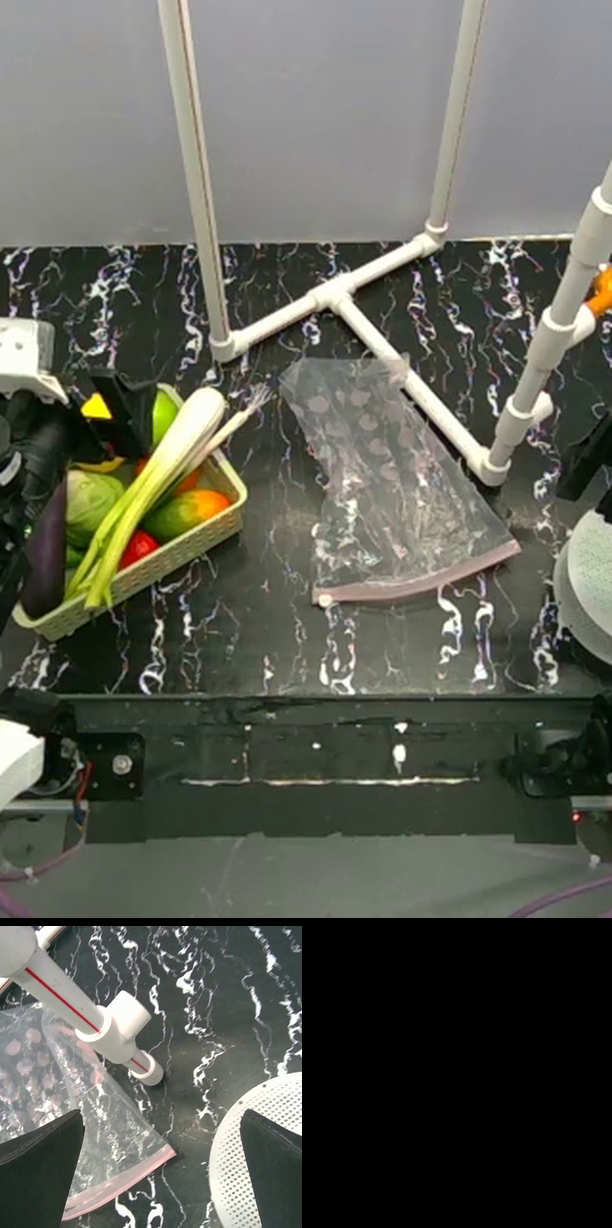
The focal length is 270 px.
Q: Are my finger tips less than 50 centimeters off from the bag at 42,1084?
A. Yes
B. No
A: A
